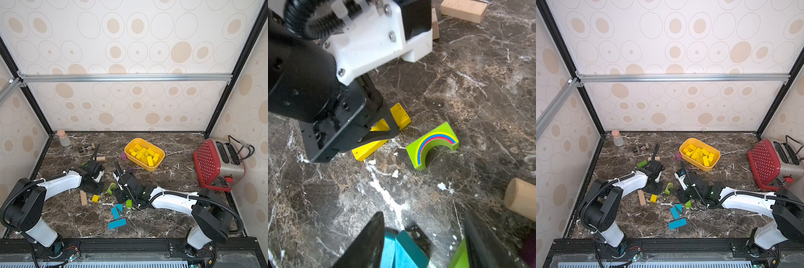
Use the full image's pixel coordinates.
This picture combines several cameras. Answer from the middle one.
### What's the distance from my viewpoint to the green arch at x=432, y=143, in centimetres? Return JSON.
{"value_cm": 18.1}

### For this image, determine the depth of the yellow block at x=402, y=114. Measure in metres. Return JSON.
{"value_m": 0.211}

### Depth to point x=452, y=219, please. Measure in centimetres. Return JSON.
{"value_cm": 16.7}

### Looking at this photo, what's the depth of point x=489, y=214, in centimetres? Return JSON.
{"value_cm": 15.5}

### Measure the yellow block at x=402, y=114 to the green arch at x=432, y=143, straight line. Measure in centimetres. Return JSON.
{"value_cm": 6.0}

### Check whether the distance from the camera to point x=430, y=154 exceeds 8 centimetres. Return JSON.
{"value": true}

